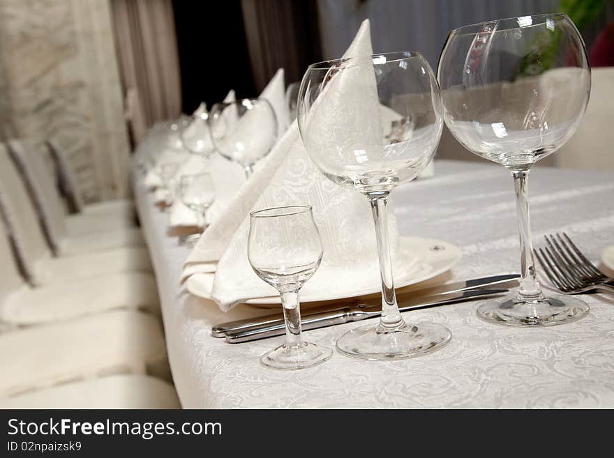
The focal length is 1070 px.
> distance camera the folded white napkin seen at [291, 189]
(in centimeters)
75.3 centimeters.
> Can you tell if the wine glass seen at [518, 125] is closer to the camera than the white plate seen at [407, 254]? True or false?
True.
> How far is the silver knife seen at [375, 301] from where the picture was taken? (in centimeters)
72.6 centimeters.
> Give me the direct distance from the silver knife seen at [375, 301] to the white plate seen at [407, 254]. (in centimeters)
7.0 centimeters.
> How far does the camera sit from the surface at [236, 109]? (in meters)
1.037 meters.
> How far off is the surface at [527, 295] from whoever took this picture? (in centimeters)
67.9 centimeters.
